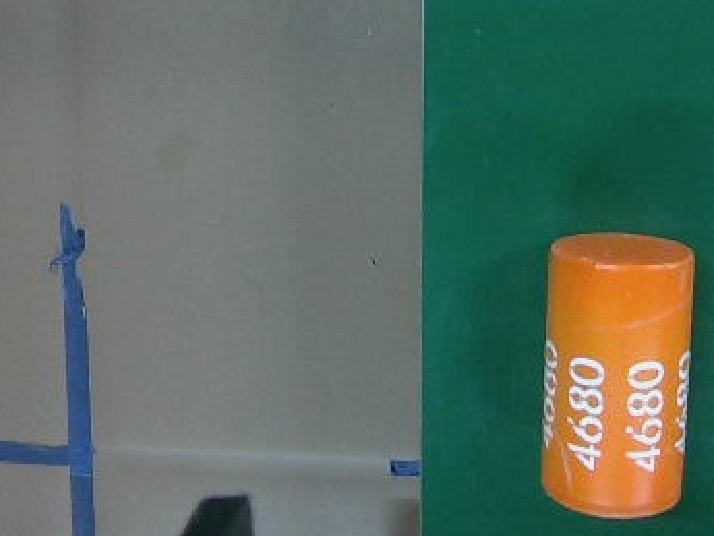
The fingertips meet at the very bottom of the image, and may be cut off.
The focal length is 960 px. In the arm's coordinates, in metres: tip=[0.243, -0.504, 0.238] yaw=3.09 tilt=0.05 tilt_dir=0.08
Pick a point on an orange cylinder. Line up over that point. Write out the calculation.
Orange cylinder: pixel (619, 286)
Spot straight below the gripper: (529, 292)
Error right in the image ≈ 0.027 m
Error up in the image ≈ 0.009 m
Image right, in the arm's axes = (cos(yaw), sin(yaw)) = (cos(3.09), sin(3.09)) = (-0.999, 0.052)
Image up, in the arm's axes = (-sin(yaw), cos(yaw)) = (-0.052, -0.999)
Move = error right · image right + error up · image up = 0.027 · (-0.999, 0.052) + 0.009 · (-0.052, -0.999) = (-0.027, -0.008) m
Goal = tip + move = (0.243, -0.504) + (-0.027, -0.008) = (0.216, -0.512) m
Length of the move = √((-0.027)² + (-0.008)²) = 0.028 m
Lined up to begin with (within 0.02 m)? 0.028 ≥ 0.02, so no
